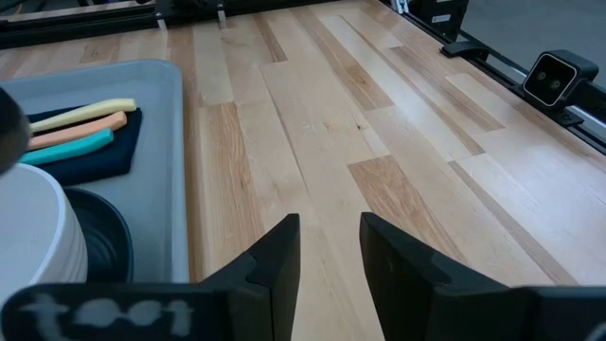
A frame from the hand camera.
The image puts the spot at pixel (x=113, y=203) at a depth of 264 mm.
Going straight from the spot at pixel (x=251, y=203) to the spot at pixel (x=350, y=198) covers 85 mm.
Going straight from the spot at pixel (x=113, y=203) to the spot at pixel (x=336, y=128) covers 223 mm.
The camera sees the spot at pixel (x=324, y=208) at a depth of 255 mm.
The camera is separated from the spot at pixel (x=251, y=203) by 262 mm.
